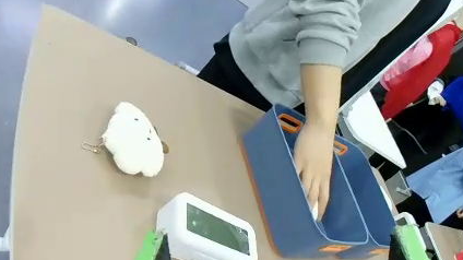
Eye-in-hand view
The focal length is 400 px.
If the cream plush toy were picked up and set down at the clock, it would have traveled across the image to the right.
The vertical direction in the picture that takes the cream plush toy to the clock is down.
